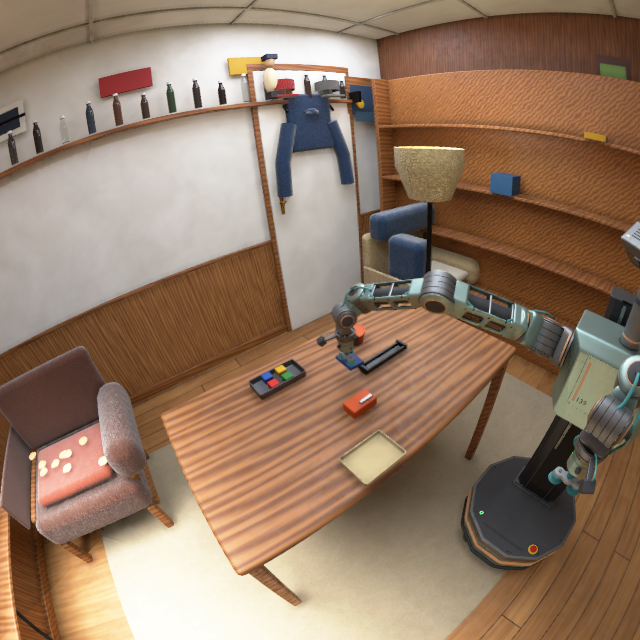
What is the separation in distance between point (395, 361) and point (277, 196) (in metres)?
1.709

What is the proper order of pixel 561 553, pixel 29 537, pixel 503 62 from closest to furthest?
pixel 561 553, pixel 29 537, pixel 503 62

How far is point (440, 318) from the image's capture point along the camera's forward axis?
1.425 meters

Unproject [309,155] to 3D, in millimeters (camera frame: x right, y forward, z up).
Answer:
(-85, 2351, 1327)

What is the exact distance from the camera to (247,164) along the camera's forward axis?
2143 millimetres

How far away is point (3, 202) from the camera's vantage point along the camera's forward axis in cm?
118.7

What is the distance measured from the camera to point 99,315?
1884mm

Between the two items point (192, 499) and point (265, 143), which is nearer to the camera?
point (192, 499)

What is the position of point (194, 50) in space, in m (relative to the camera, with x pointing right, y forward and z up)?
(-0.857, 1.519, 1.839)

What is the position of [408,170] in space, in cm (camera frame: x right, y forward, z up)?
(44.0, 143.2, 74.3)

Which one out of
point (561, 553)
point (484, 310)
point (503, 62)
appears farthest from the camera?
point (503, 62)

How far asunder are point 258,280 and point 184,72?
1736 mm

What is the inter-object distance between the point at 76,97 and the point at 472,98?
262.9cm

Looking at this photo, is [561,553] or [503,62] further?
[503,62]

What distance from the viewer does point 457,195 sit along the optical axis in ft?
7.226

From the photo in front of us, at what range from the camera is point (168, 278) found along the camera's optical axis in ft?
6.917

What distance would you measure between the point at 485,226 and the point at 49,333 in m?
3.261

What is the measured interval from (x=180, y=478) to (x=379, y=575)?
1265 millimetres

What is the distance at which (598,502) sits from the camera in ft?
3.636

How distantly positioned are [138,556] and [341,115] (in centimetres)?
344.1

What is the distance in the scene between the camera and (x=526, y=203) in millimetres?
1765

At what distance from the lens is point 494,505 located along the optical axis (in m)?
1.112

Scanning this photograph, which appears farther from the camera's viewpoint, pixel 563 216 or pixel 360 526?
pixel 563 216
